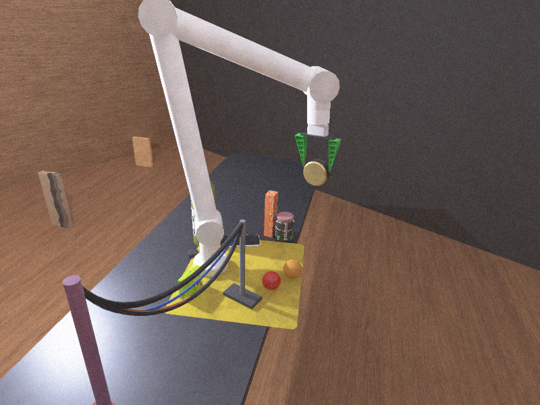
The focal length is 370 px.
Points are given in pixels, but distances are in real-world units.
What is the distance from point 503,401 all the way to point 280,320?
150.5 centimetres

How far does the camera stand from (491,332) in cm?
227.0

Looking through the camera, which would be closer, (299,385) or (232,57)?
(232,57)

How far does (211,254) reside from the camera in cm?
125.8

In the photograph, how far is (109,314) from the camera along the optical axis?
110.5cm

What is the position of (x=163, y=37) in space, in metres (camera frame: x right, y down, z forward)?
(-0.267, -0.412, 0.935)

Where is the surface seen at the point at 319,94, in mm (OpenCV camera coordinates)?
(142, -309, 1072)

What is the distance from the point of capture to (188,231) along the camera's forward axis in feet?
5.01

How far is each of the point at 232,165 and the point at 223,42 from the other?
4.063 ft

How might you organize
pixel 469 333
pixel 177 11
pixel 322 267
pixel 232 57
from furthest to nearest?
1. pixel 322 267
2. pixel 469 333
3. pixel 232 57
4. pixel 177 11

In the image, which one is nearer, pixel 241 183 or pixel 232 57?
pixel 232 57

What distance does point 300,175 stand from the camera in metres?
2.09

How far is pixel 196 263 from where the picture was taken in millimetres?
1280

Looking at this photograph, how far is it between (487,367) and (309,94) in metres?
1.88

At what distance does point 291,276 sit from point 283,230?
24.3 cm

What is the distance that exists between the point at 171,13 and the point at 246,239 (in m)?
0.84

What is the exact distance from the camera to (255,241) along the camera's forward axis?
4.787 feet

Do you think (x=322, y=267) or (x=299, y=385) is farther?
(x=322, y=267)

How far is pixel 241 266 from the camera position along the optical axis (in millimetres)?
1122

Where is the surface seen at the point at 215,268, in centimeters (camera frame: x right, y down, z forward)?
(-18.3, 22.2, 126.2)

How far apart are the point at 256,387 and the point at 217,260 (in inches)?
46.28

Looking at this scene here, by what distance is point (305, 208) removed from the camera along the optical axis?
173.5cm

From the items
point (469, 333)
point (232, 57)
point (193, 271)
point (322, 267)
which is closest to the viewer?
point (232, 57)
